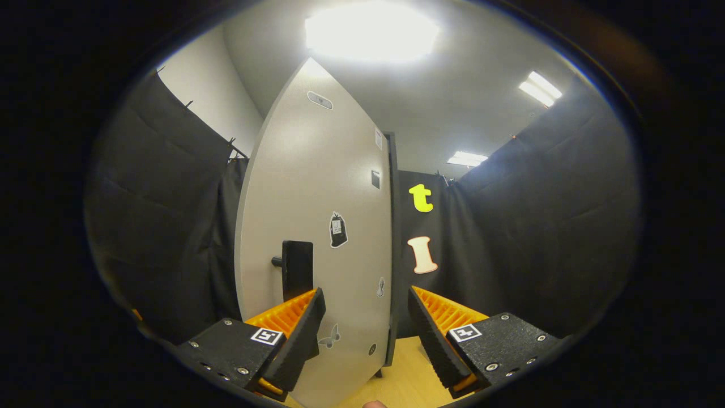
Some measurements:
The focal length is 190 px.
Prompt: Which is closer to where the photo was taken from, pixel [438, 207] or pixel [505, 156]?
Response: Pixel [505, 156]

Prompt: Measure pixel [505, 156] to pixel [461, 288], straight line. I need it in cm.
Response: About 33.2 cm

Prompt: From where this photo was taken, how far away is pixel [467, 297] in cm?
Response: About 29.8 cm

